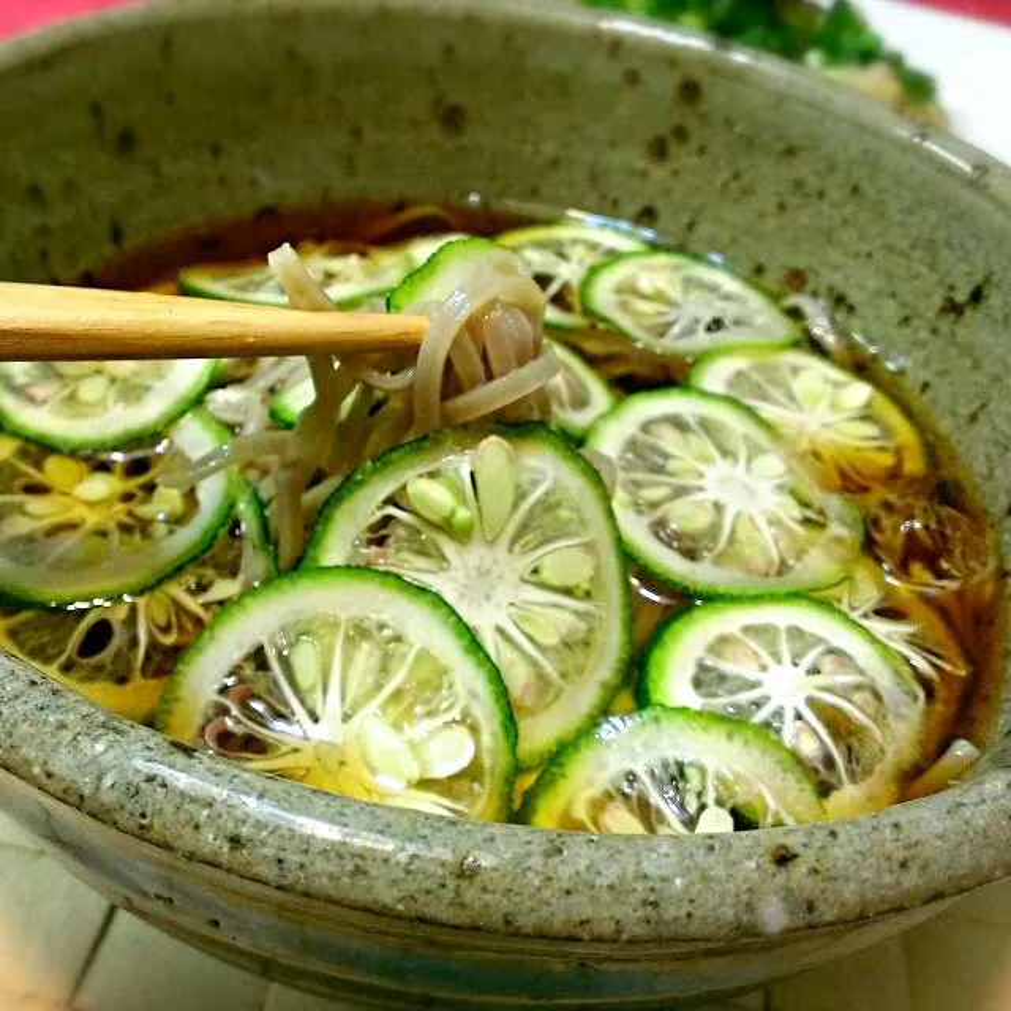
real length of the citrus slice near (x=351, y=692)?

The estimate for the length of the citrus slice near (x=351, y=692) is 0.038 meters.

